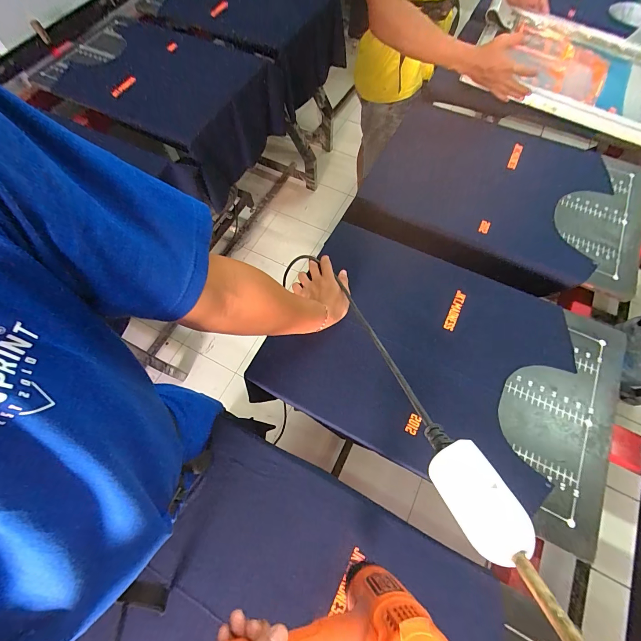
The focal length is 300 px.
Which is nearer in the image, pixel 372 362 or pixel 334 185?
pixel 372 362

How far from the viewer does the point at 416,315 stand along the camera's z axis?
23.91 inches

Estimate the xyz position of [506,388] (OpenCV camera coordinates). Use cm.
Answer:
(32.7, 11.9, 53.4)

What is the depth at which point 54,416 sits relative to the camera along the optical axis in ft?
0.61

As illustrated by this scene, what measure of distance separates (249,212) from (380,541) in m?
1.79

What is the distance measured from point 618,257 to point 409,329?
1.565 feet

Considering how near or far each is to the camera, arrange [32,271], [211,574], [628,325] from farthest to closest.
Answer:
[628,325], [211,574], [32,271]

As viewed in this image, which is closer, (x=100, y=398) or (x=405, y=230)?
(x=100, y=398)

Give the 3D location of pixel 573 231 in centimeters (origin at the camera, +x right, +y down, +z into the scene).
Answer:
(55.3, -19.6, 66.6)

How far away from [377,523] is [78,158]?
0.55 metres

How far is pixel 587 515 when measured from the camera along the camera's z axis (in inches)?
18.07

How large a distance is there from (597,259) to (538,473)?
1.541ft

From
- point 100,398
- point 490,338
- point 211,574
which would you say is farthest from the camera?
point 490,338

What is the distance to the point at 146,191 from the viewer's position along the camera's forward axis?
0.24m

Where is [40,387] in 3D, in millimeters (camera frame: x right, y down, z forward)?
(-165, 40, 179)

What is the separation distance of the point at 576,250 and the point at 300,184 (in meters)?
1.73

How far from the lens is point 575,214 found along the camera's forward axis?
2.267 ft

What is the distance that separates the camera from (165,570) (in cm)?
43.7

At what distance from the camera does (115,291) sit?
0.23m

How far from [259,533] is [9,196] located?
19.93 inches

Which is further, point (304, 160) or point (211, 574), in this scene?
point (304, 160)

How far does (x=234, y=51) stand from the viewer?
1.23 m

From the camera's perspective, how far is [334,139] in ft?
7.07
